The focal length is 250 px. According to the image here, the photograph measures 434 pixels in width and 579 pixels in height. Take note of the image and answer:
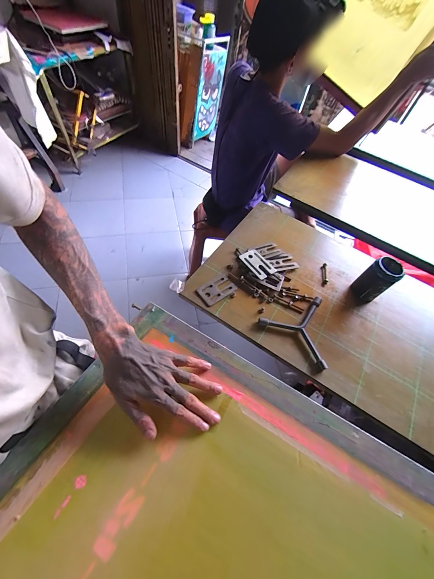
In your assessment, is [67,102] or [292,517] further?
[67,102]

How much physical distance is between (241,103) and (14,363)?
0.983 m

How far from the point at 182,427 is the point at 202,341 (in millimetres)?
138

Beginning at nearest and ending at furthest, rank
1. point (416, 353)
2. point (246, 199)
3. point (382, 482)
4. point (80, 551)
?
point (80, 551) → point (382, 482) → point (416, 353) → point (246, 199)

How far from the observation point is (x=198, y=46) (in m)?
1.784

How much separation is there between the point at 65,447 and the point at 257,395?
0.287 m

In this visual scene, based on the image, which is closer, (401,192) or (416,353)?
(416,353)

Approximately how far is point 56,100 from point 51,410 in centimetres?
208.6

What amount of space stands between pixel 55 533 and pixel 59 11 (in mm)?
2298

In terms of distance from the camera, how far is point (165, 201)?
196.6 cm

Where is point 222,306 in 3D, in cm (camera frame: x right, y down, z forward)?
(1.1, 3.7, 53.4)

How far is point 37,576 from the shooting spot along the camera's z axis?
10.97 inches

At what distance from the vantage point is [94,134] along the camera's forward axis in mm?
1910

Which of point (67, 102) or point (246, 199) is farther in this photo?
point (67, 102)

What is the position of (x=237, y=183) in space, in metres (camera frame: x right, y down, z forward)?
(0.090, -0.470, 1.116)

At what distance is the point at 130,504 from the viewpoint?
32.3cm

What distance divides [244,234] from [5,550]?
0.653 meters

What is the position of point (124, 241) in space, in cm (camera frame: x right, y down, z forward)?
(-65.2, -33.6, 176.1)

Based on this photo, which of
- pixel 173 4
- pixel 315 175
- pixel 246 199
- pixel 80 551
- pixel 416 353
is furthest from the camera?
pixel 173 4

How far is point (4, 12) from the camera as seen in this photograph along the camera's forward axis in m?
1.396

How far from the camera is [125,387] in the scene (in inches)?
13.87

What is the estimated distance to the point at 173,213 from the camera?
1.927 meters

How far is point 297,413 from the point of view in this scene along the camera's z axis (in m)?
0.395
